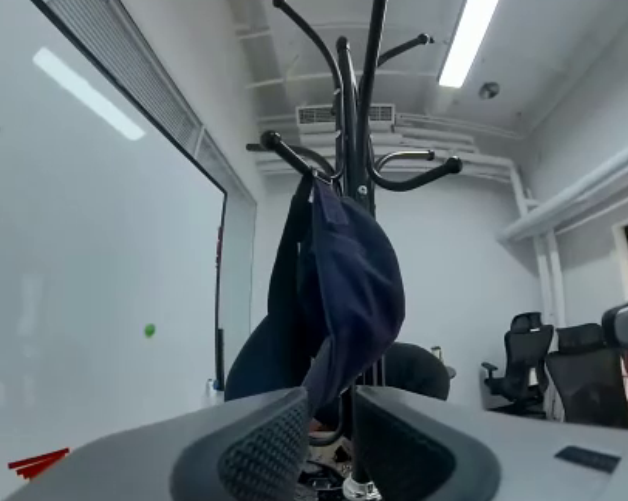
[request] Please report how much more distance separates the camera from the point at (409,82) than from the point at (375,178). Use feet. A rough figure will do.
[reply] Subtracting the depth of the point at (375,178) from that of the point at (409,82) gives 6 ft.
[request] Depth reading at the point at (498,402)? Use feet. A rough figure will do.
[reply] The estimated depth of the point at (498,402) from the camera is 5 ft.
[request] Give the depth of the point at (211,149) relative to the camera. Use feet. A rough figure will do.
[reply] The point at (211,149) has a depth from the camera of 5 ft.
